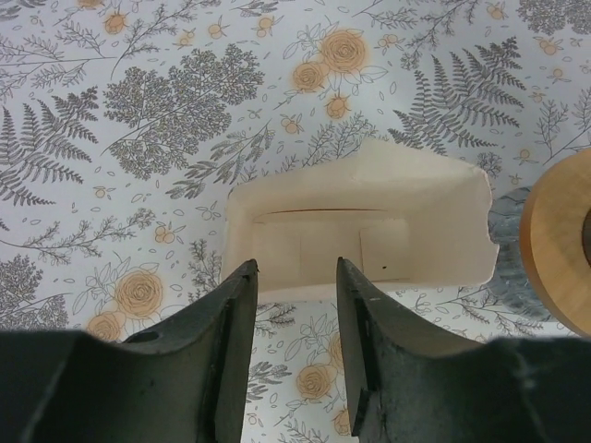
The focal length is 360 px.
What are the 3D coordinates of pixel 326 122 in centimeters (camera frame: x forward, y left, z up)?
(32.3, -2.3, 9.0)

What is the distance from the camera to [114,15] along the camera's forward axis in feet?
1.098

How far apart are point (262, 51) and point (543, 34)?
0.267m

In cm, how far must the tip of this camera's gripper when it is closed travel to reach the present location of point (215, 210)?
17.8

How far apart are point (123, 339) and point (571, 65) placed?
46.8cm

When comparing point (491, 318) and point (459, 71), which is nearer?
point (491, 318)

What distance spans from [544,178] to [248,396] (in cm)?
26.0

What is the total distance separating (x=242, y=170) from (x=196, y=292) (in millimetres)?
110

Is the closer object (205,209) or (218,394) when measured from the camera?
(218,394)

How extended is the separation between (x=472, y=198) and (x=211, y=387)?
0.167m

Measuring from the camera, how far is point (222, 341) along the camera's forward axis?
0.272 ft

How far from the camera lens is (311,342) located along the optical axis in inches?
11.60

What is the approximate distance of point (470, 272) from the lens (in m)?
0.186

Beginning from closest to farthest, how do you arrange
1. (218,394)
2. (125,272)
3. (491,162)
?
(218,394) < (125,272) < (491,162)

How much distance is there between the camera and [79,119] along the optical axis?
319 mm

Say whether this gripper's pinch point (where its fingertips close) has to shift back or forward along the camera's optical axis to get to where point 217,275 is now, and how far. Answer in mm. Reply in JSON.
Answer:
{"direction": "forward", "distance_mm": 152}

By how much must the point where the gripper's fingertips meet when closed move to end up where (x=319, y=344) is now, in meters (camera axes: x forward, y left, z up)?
(0.146, -0.017, -0.080)

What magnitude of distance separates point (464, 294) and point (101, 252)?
30.7 cm

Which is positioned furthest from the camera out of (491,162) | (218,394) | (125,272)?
(491,162)

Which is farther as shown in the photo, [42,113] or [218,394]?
[42,113]

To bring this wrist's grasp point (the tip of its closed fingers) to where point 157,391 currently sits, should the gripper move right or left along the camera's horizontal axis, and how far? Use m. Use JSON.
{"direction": "left", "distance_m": 0.019}

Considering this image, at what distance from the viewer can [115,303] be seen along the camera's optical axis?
296 millimetres

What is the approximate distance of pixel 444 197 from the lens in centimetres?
21.1

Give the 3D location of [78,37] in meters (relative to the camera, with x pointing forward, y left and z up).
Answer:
(0.331, 0.206, 0.171)

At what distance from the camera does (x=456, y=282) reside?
0.195 meters

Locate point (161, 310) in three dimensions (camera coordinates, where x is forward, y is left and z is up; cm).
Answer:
(29.6, 11.5, -7.2)

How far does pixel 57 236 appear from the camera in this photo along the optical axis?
0.995ft
